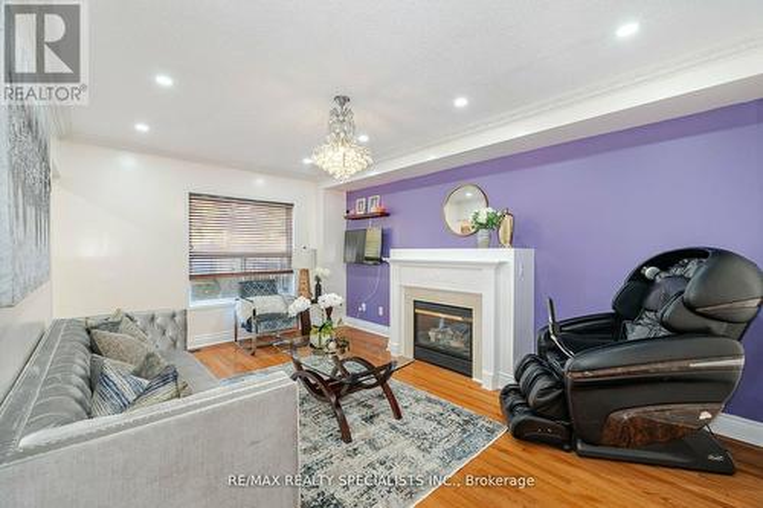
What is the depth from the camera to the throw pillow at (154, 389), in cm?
144.2
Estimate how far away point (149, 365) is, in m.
1.88
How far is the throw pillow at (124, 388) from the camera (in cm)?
146.7
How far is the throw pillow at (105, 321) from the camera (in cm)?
251.2
